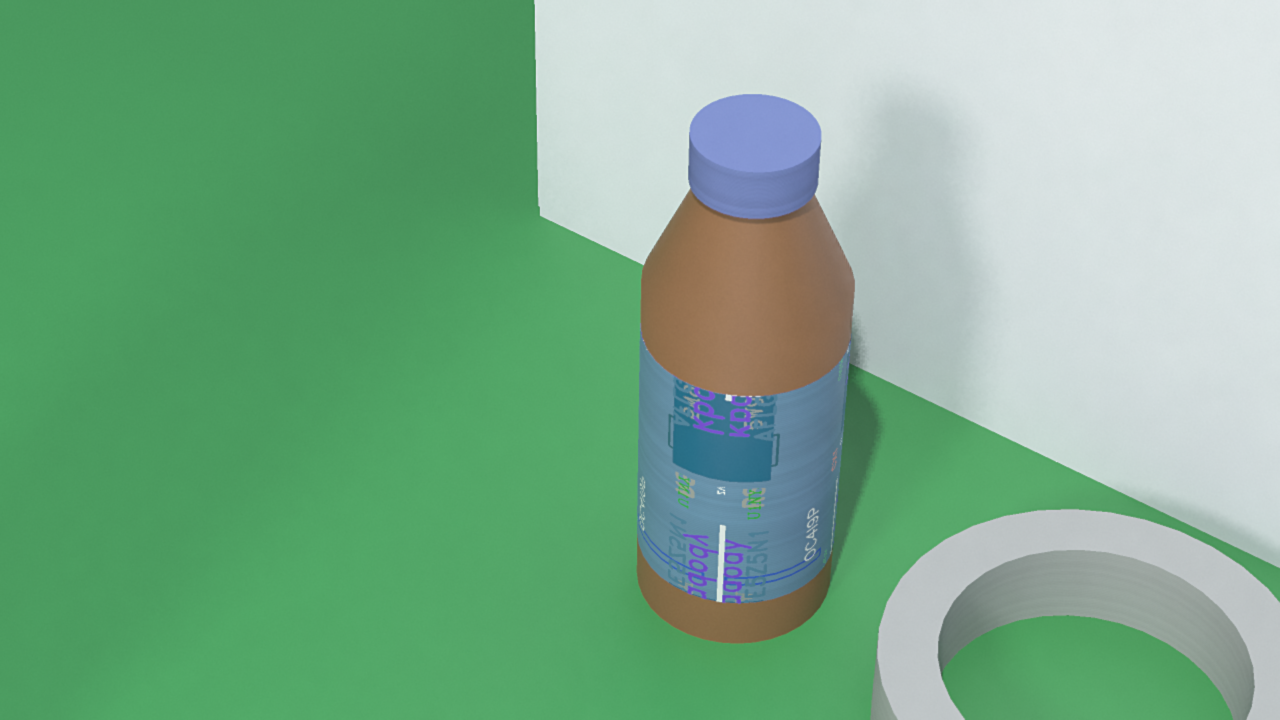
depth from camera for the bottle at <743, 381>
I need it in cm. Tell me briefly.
Roughly 60.6 cm from the viewpoint.
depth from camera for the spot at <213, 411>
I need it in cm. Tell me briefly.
Roughly 72.8 cm from the viewpoint.
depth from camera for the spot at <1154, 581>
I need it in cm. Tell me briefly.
Roughly 65.7 cm from the viewpoint.
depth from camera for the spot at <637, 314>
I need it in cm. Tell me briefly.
Roughly 76.2 cm from the viewpoint.
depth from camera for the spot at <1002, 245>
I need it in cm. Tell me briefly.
Roughly 68.6 cm from the viewpoint.
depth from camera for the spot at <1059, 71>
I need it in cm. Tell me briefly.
Roughly 64.3 cm from the viewpoint.
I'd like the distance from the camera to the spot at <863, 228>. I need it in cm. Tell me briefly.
Estimated at 71.4 cm.
